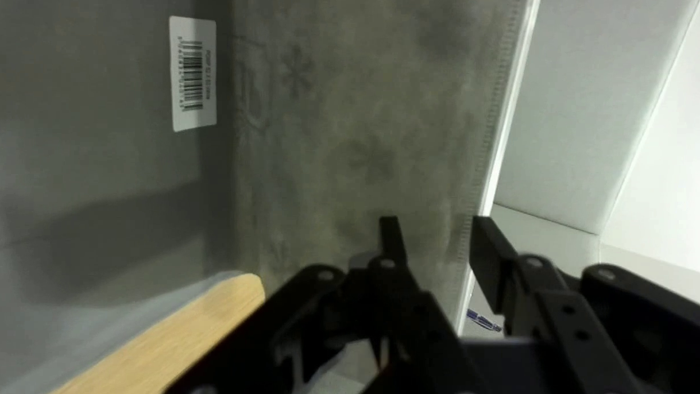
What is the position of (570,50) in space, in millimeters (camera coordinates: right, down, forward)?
(564, -375, 1070)

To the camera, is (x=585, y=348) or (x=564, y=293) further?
(x=564, y=293)

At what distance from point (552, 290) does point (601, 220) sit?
4.436ft

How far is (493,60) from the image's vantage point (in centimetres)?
15.7

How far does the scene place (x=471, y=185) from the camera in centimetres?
17.2

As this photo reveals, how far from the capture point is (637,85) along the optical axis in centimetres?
104.8

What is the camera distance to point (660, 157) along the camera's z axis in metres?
1.109

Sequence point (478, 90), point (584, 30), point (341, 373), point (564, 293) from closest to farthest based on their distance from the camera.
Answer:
point (564, 293) < point (478, 90) < point (341, 373) < point (584, 30)

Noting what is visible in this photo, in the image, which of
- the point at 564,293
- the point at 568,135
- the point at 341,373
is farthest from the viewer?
the point at 568,135

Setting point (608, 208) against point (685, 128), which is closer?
point (685, 128)

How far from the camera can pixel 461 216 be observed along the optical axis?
17.6 cm

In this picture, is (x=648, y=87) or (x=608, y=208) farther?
(x=608, y=208)

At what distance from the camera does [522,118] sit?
1197 millimetres

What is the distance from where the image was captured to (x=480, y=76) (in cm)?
16.1

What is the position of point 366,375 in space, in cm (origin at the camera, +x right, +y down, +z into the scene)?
(0.8, 8.3, 19.4)

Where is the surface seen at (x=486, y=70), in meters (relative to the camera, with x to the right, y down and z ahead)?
(0.052, -0.048, 0.159)

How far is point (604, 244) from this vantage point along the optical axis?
1.281 meters

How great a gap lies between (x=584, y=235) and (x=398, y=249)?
1367mm

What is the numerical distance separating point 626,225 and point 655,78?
0.440 metres

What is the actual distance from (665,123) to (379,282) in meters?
1.263

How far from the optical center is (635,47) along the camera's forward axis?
1014 mm

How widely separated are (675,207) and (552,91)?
474 millimetres
